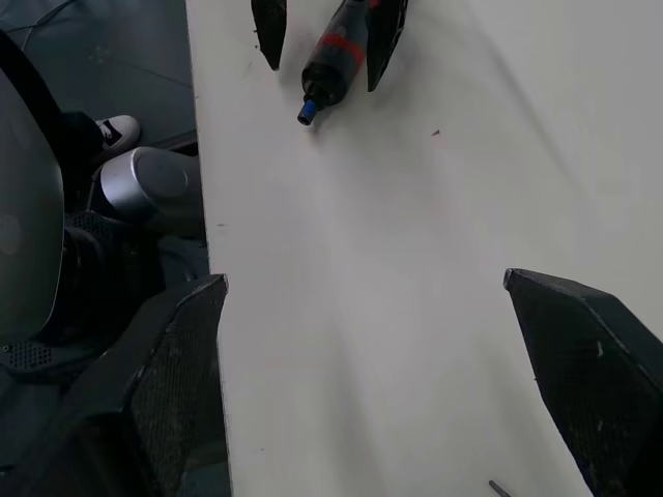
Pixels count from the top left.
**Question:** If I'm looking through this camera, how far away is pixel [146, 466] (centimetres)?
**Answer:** Pixel [146, 466] lies at roughly 6.1 cm from the camera.

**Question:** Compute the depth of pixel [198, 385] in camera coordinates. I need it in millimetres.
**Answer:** The estimated depth of pixel [198, 385] from the camera is 81 mm.

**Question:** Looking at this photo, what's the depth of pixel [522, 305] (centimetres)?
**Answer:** From where the picture was taken, pixel [522, 305] is about 9.4 cm away.

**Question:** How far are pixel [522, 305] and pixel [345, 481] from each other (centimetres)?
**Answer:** From pixel [522, 305] to pixel [345, 481] it is 15.3 cm.

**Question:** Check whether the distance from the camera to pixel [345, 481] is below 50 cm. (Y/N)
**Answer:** Y

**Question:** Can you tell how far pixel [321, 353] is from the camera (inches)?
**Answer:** Along the camera's viewing axis, pixel [321, 353] is 8.9 in out.

